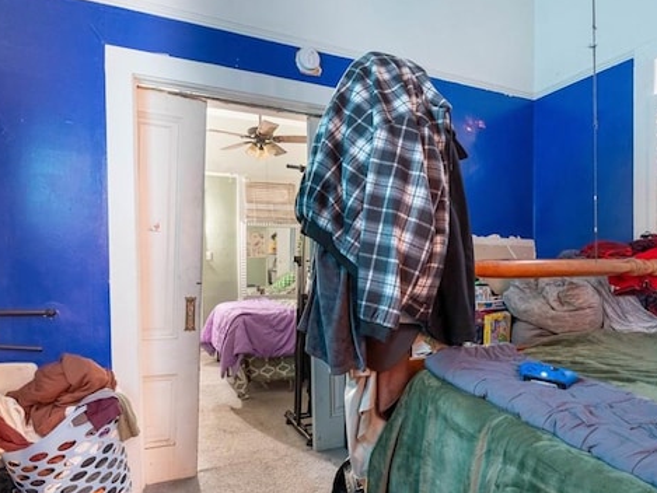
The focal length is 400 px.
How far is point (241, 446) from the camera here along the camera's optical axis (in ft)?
8.18

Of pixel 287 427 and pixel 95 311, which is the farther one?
pixel 287 427

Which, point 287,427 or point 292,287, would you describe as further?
point 292,287

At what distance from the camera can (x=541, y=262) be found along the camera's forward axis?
142cm

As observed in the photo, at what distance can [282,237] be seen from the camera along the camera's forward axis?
559 centimetres

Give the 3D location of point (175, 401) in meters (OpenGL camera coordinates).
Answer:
(-0.80, -0.82, -2.12)

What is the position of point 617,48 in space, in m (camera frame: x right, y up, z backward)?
(1.64, 1.12, -2.30)

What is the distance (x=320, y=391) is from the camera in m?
2.39

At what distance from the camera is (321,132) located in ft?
3.88

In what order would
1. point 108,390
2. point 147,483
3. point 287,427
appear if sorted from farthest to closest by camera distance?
point 287,427 > point 147,483 > point 108,390

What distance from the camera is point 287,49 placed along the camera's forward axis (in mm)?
2242

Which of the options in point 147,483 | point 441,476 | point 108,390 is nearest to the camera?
point 441,476

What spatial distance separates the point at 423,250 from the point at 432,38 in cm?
206

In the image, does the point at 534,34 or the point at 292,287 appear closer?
the point at 534,34

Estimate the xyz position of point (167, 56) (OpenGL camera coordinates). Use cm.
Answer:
(-77, 90, -201)

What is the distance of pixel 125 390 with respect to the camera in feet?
6.29

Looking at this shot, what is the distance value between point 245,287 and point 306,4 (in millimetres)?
3796

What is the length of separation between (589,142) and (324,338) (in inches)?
89.2

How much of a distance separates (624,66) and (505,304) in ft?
5.19

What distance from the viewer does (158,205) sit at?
2.10 m

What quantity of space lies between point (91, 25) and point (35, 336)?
1.40 meters

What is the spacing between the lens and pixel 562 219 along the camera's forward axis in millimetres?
2613

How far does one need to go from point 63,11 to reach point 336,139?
1.54m
